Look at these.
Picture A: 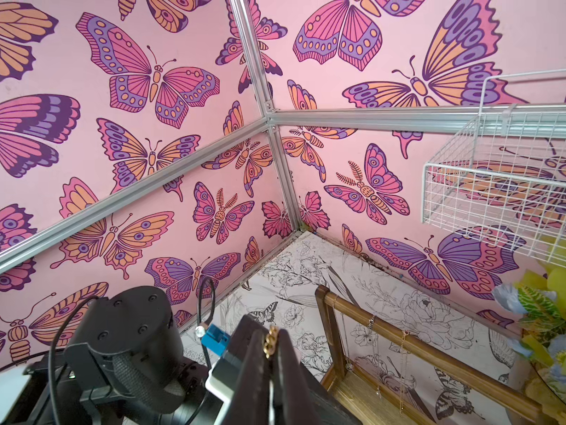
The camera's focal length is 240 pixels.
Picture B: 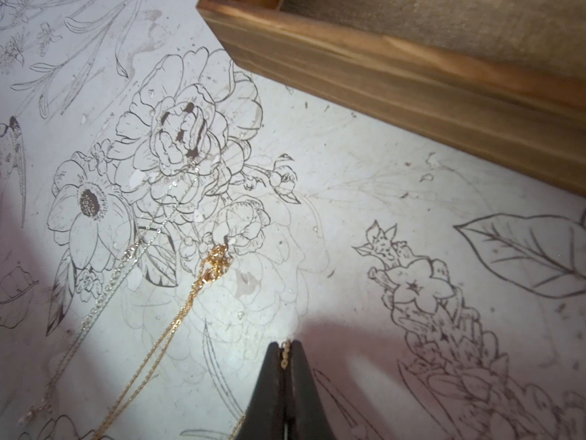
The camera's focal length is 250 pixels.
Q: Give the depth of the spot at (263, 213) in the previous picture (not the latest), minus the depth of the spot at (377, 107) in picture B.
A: 74.3 centimetres
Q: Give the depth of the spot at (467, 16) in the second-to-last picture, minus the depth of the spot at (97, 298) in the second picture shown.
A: 19.1 centimetres
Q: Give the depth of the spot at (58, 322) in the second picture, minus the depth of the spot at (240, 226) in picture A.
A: -64.3 centimetres
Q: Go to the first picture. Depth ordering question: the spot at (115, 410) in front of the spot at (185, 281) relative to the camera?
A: yes
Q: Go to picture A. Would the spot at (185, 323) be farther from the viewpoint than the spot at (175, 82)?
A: yes
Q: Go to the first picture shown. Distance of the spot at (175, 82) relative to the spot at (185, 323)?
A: 66.1 centimetres
